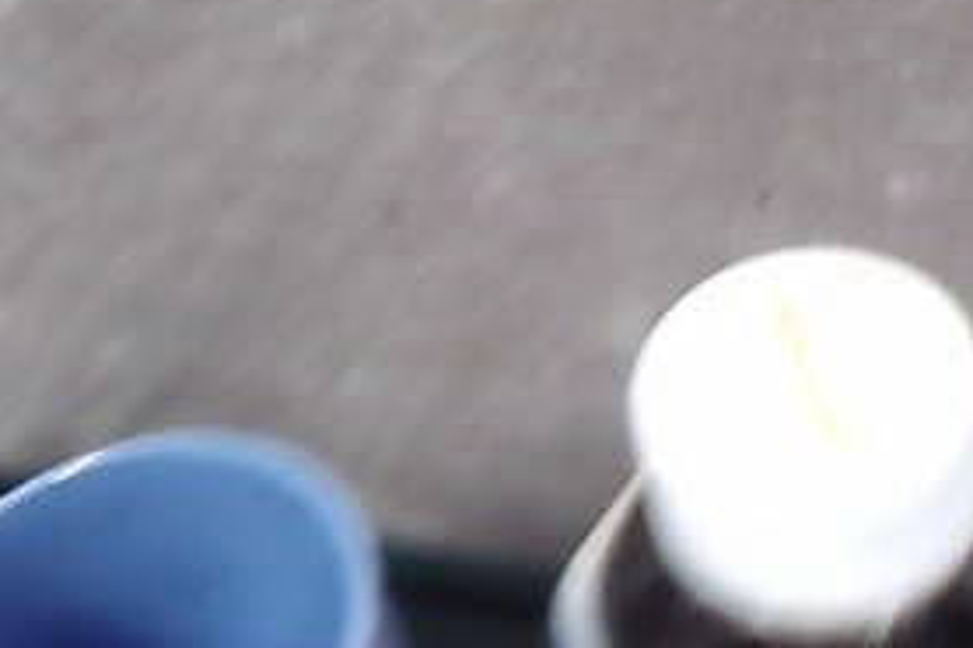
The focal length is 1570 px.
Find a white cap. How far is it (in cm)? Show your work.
Pixel: (813, 390)
Endpoints: (781, 254), (846, 627)
Apparent size = √((846 - 781)² + (627 - 254)²) = 379 px
True size ≈ 3.3 cm
Depth = focal length × true size / apparent size = 1570 × 3.3 / 379 = 13.7 cm
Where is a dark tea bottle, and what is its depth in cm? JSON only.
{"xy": [852, 635], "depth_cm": 13.9}
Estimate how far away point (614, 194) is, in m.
0.450
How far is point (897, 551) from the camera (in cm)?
13.3
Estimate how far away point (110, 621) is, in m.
0.286
